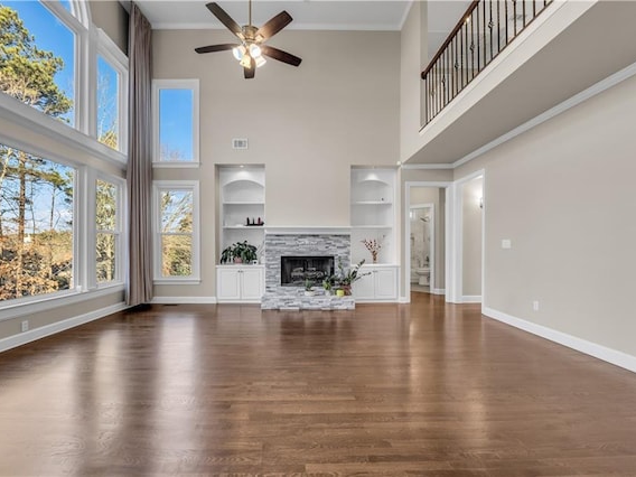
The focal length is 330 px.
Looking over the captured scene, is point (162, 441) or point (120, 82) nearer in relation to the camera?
point (162, 441)

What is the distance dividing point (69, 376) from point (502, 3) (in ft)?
27.9

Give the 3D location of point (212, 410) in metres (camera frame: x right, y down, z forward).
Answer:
(-0.76, 1.22, 2.31)

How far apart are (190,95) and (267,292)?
440cm

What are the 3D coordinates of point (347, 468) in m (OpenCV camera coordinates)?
(0.15, 1.21, 1.75)

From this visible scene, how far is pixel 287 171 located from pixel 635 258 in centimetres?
532

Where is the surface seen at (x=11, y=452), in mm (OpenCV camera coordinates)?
(-1739, 1216, 1791)

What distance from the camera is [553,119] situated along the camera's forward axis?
4.28 meters

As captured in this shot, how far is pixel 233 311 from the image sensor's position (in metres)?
5.89

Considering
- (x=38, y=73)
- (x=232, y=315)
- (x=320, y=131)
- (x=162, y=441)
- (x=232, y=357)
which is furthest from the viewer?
(x=320, y=131)

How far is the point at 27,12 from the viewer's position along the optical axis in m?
3.96

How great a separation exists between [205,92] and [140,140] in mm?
1676

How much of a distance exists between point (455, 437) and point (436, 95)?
17.0 ft

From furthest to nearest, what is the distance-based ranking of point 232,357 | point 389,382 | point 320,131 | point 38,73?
point 320,131, point 38,73, point 232,357, point 389,382

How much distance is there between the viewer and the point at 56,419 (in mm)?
2149

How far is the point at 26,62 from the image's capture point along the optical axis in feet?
12.9

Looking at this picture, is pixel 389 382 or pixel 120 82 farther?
pixel 120 82

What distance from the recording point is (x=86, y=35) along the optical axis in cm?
494

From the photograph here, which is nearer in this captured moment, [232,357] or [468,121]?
[232,357]

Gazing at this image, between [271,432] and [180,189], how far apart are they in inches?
230

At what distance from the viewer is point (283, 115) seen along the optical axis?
6.84 meters

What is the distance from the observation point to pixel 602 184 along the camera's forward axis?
3.60 m

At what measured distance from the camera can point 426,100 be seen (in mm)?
5857
